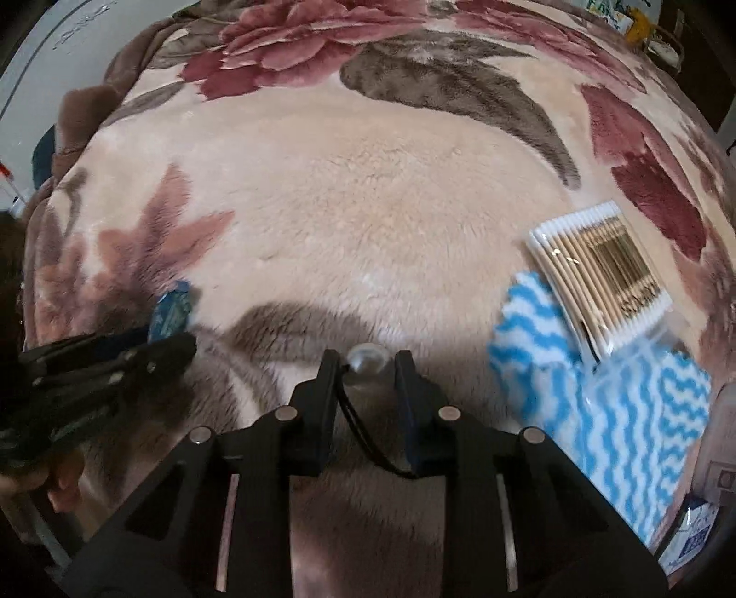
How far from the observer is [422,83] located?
0.22 m

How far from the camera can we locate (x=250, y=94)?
10.38 inches

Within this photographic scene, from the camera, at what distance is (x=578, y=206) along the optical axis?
13.3 centimetres

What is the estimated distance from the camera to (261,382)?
0.13m

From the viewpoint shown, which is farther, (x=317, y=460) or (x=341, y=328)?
(x=341, y=328)

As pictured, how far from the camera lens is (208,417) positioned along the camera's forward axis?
0.412 ft

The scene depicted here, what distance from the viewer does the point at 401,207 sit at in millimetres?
148

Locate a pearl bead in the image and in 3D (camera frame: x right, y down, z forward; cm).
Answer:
(367,360), at (0.2, 2.8, 11.6)

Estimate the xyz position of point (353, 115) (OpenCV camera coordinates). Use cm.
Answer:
(-0.8, -13.2, 18.0)

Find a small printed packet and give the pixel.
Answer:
[695, 538]

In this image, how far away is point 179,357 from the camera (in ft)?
0.44

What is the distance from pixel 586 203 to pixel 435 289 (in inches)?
4.83

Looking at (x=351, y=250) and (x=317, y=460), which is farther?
(x=351, y=250)

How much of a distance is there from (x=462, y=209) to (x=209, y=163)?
0.20 m

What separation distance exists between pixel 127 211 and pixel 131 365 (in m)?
0.19

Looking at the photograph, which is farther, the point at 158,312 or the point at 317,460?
the point at 158,312

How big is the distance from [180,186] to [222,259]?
0.10 metres

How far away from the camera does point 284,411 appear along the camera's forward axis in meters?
0.08

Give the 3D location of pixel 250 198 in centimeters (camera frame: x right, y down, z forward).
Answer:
(-7.5, -6.3, 17.1)
